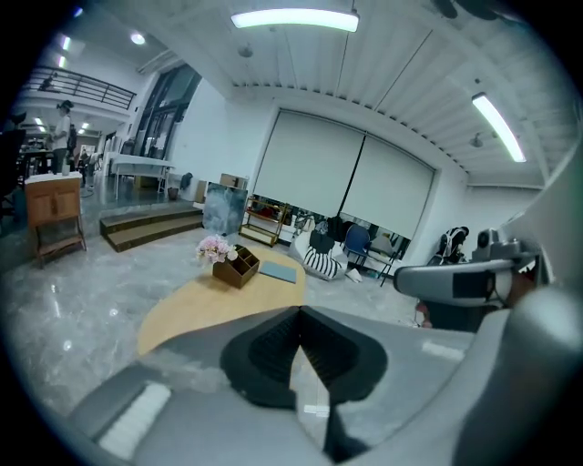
[INFO] further back: pixel <359, 277> or pixel <246, 288>: pixel <359, 277>
[INFO] pixel <270, 157> distance from viewpoint: 7.7 ft
[INFO] lens-to-pixel <383, 152> distance: 6.7 ft
[INFO] pixel <277, 156> distance from lens: 7.6 ft
[INFO] deeper object, pixel <397, 250> vs pixel <332, 121>: pixel <397, 250>
[INFO] 3D dist pixel <277, 156> to pixel <383, 152>: 6.5 ft
